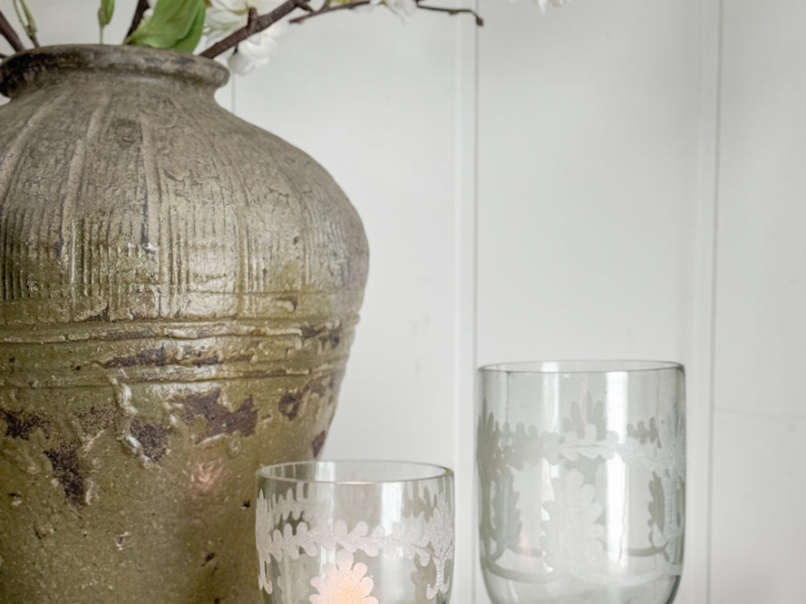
depth at the glass rim at 580,366 ... 105.4 cm
the glass rim at 580,366 maximum length ... 11.7 cm
